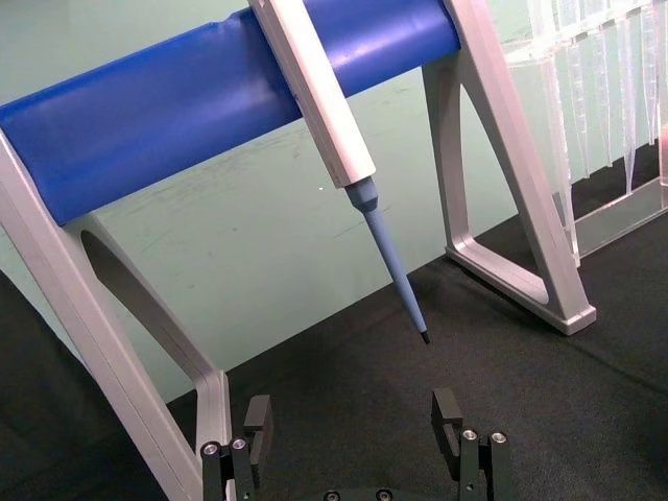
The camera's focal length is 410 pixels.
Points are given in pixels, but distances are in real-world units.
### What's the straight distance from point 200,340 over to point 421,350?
Best guess: 18.6 in.

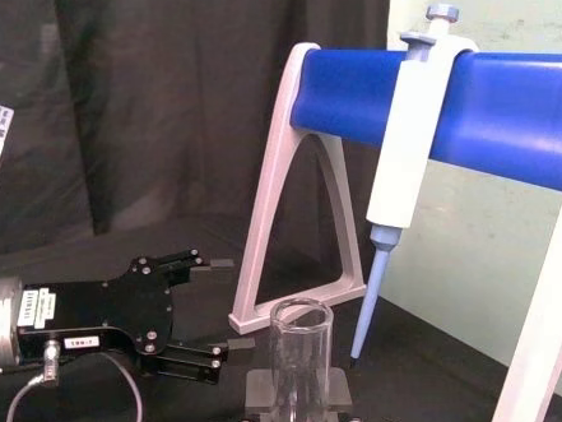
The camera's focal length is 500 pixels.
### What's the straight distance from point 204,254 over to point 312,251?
Best guess: 11.4 in.

